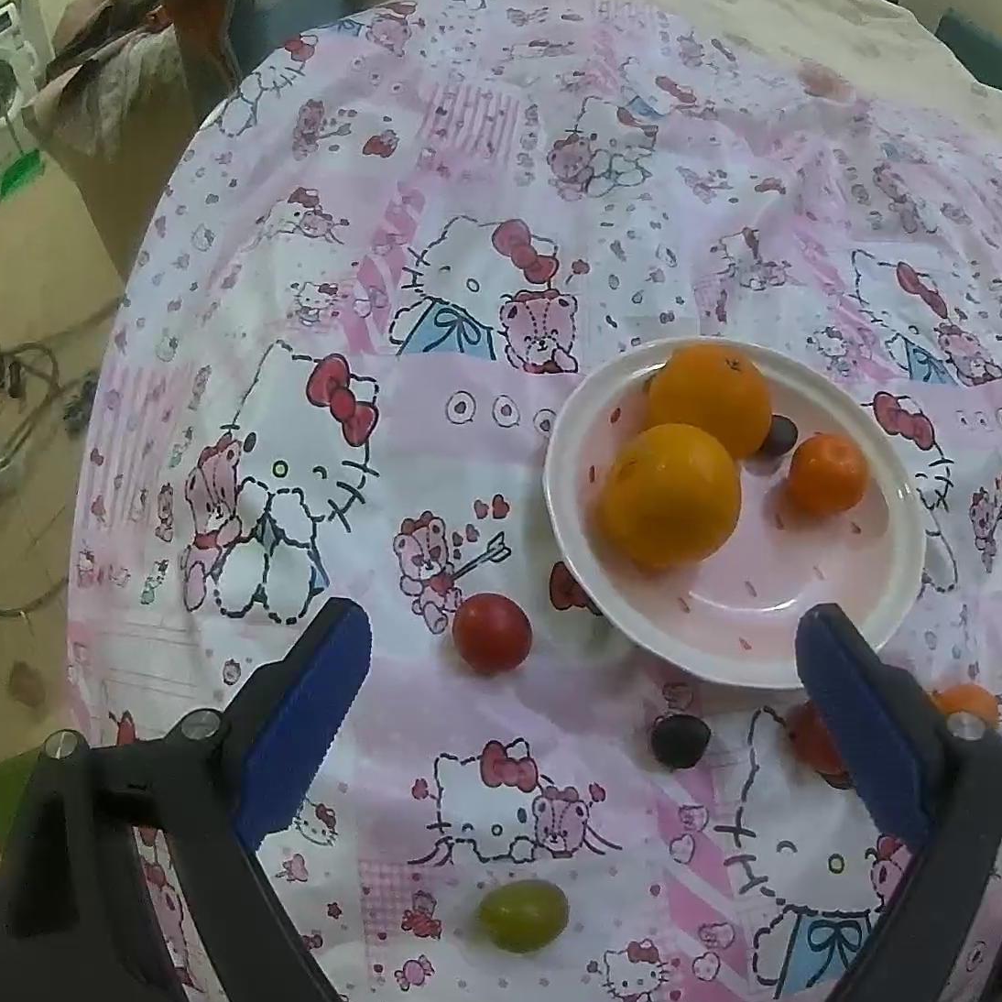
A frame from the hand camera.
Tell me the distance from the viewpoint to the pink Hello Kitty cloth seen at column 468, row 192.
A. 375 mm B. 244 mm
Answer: A
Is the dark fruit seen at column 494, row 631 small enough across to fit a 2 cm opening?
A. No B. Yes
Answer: A
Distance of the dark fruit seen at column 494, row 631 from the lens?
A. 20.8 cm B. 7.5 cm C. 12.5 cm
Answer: A
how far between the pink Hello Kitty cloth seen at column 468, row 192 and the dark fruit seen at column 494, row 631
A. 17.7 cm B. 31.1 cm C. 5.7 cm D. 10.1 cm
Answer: B
